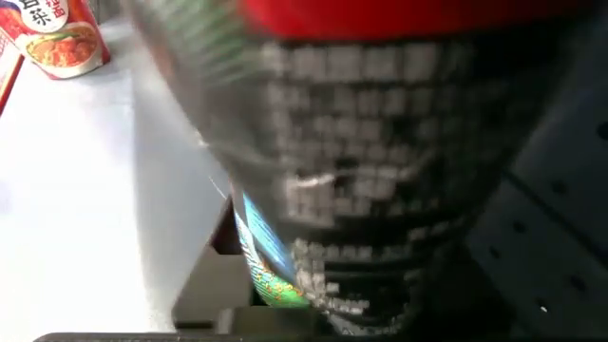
Query: how far away is pixel (130, 89) from the camera in this shot
I need it in inches. A rough figure will do. Digits only.
Result: 12
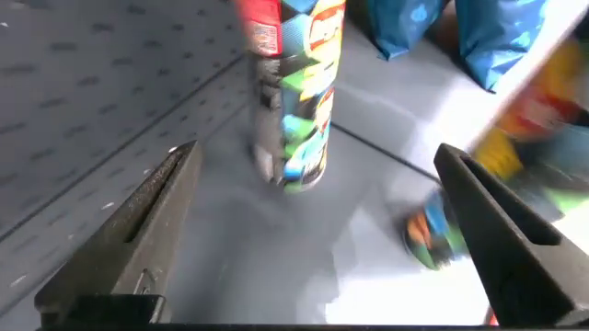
Query: how far away is pixel (117, 135) from the camera in this shot
I need it in inches. A rough figure will do. Digits only.
Result: 9
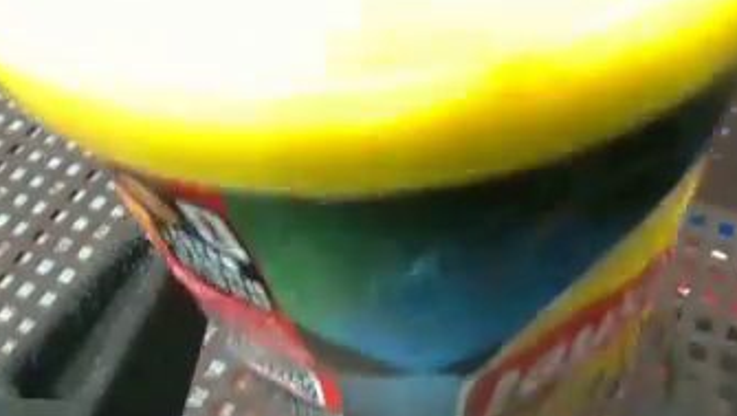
Query: how far away is pixel (80, 227) from the camera in this shot
I need it in inches. A rough figure will do. Digits only.
Result: 12
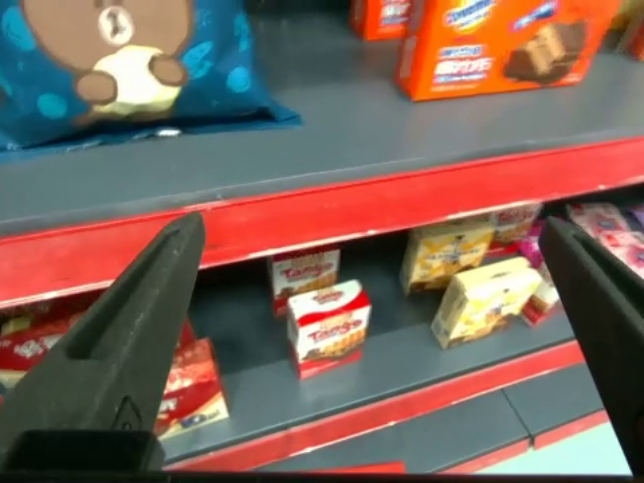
Query: how far away is pixel (256, 126) from the camera in this shot
I need it in inches. A rough figure will do. Digits only.
Result: 13
